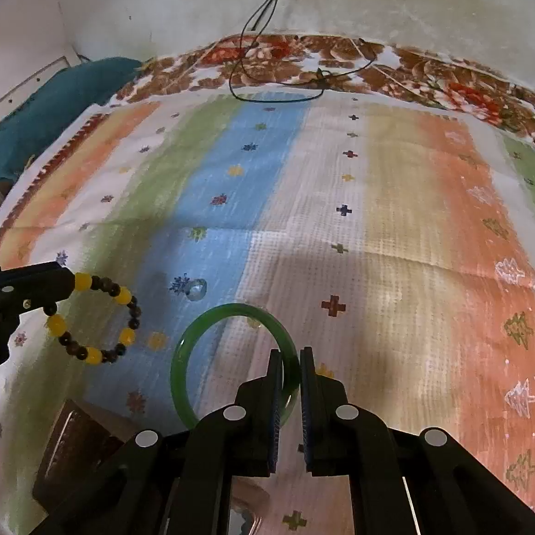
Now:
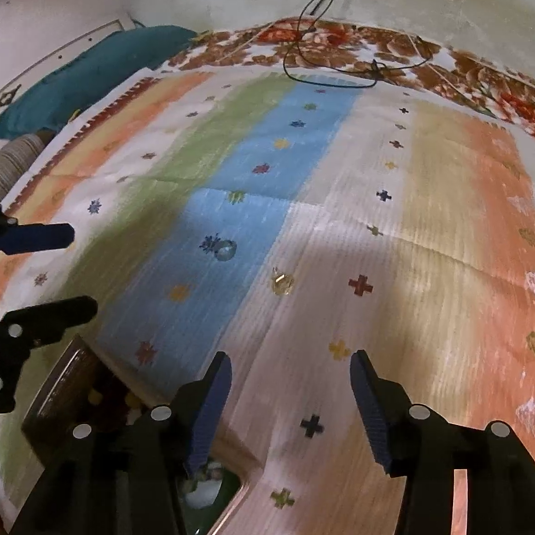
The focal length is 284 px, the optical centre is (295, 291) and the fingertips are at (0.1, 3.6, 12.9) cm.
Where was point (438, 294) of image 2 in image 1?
[411, 302]
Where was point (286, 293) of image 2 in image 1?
[262, 326]
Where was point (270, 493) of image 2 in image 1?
[282, 517]
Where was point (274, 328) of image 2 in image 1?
[256, 362]
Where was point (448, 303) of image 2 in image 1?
[421, 309]
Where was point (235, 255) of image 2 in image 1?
[206, 294]
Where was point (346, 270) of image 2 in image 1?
[317, 293]
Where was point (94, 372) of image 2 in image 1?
[89, 433]
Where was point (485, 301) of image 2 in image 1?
[459, 300]
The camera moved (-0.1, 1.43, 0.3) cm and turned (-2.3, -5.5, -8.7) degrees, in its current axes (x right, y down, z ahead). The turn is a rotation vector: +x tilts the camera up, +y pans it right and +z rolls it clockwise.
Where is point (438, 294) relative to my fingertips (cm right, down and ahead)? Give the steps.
Match in image 1: (411, 302)
Lens distortion: too large to triangulate
Depth ~ 21.7 cm
Right of the camera ~ 12.0 cm
Down from the camera ~ 0.3 cm
From the fingertips = (right, down, depth) - fingertips = (12.0, 0.3, 21.7) - (0.1, 3.6, 12.9) = (11.9, -3.3, 8.8) cm
Would the fingertips close on that exact spot? no
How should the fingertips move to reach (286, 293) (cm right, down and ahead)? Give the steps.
Match in image 1: (262, 326)
Lens distortion: small
With the camera's turn undone = (262, 326) rotated by (2.3, 5.5, 8.7) degrees = (285, 311)
Disparity in y = 311 - 293 = 18 px
Pixels from centre = 311 - 291 = 20 px
Depth = (focal length * move down - pixels from centre * move ahead) / disparity = (284 * 1.43 - 20 * 0.3) / 18 = (406.12 - 6) / 18 = 400.12 / 18 = 22.2 cm
Right of the camera = (x - centre x) * depth / focal length = (286 - 295) * 22.2 / 284 = -0.7 cm
Down from the camera = (y - centre y) * depth / focal length = (293 - 291) * 22.2 / 284 = 0.2 cm
From the fingertips = (right, down, depth) - fingertips = (-0.7, 0.2, 22.2) - (0.1, 3.6, 12.9) = (-0.8, -3.4, 9.3) cm
Would the fingertips close on that exact spot? no
